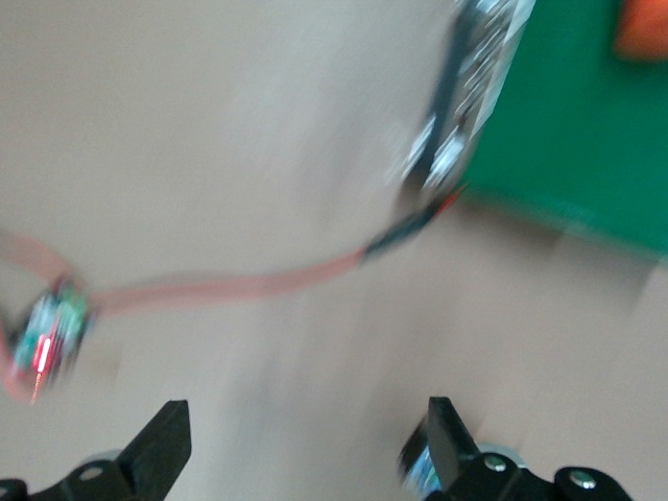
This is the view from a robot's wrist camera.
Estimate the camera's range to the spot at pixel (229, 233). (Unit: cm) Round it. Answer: About 28 cm from the camera.
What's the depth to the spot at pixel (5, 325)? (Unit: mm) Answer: Estimated at 281 mm.
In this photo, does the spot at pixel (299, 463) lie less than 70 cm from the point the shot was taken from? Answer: yes
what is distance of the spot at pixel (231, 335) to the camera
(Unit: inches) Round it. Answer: 11 in or so.
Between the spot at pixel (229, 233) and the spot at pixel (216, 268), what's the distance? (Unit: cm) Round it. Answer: Straight line: 3 cm.
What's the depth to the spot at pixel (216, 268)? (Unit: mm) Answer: Looks like 280 mm.
